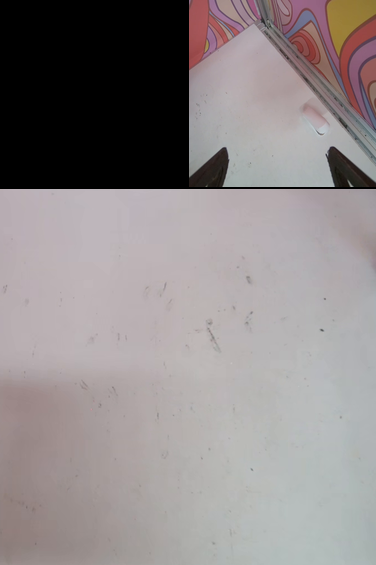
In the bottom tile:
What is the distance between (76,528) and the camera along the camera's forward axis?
18.2cm

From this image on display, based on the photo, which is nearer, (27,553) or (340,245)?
(27,553)

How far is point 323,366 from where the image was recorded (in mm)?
261

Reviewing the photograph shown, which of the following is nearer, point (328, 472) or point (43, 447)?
point (43, 447)

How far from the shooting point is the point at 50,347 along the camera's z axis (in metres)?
0.22

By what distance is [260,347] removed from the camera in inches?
10.08

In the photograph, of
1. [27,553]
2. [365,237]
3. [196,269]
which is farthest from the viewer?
[365,237]

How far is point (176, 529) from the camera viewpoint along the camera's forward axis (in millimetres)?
196

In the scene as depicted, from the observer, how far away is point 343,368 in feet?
0.86

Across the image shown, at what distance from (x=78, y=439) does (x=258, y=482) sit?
0.327ft

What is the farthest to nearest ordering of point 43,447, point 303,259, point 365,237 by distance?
point 365,237 > point 303,259 > point 43,447

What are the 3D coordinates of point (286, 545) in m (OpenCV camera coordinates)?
(0.046, 0.080, 0.208)

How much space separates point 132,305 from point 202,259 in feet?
0.20

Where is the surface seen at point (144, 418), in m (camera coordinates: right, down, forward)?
(-0.026, 0.023, 0.217)

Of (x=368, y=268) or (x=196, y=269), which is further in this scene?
(x=368, y=268)

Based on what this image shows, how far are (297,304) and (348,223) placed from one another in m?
0.08

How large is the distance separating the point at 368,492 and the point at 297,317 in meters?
0.10

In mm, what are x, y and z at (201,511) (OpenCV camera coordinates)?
(5, 66, 203)

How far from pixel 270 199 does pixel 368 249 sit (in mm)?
74

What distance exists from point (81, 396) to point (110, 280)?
0.08 meters

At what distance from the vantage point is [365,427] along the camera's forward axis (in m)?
0.25

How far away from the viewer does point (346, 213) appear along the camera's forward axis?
1.064 ft

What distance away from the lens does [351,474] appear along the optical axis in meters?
0.23
